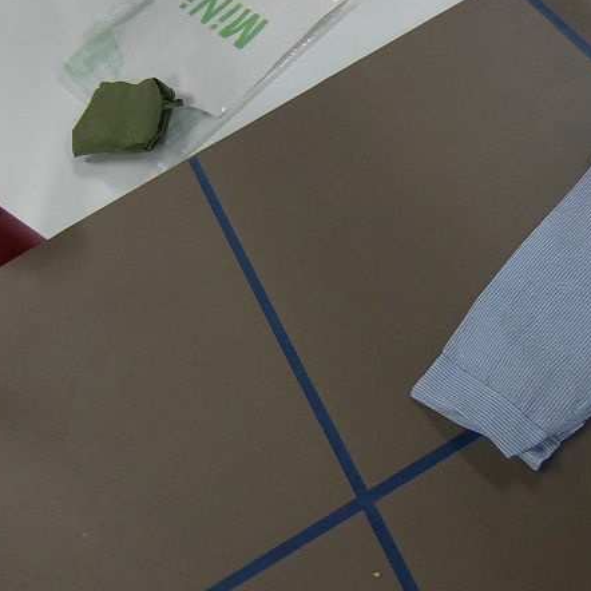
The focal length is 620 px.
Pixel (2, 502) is 0.0 centimeters above the table.
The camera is 50.2 centimeters above the table.
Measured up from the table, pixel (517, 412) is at 1.6 centimeters.
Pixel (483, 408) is 1.7 centimeters above the table.
